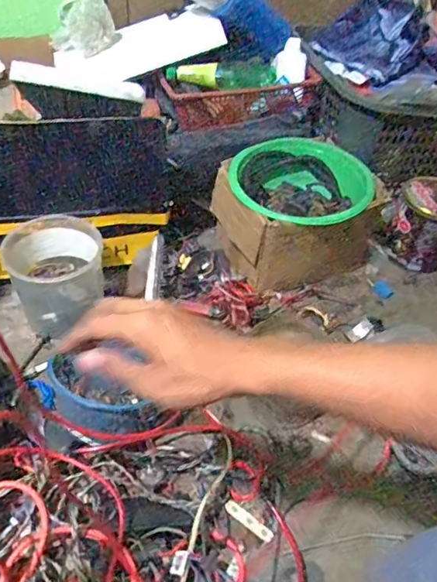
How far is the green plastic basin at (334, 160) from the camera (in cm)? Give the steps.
Edges: (228, 166), (375, 196)
Actual size ≈ 29.6 cm
Size in the image = √((375 − 228)² + (196 − 166)²) = 150 px
Focal length ≈ 520 px
Distance = focal length × actual size / size in the image = 520 × 29.6 / 150 = 102.6 cm
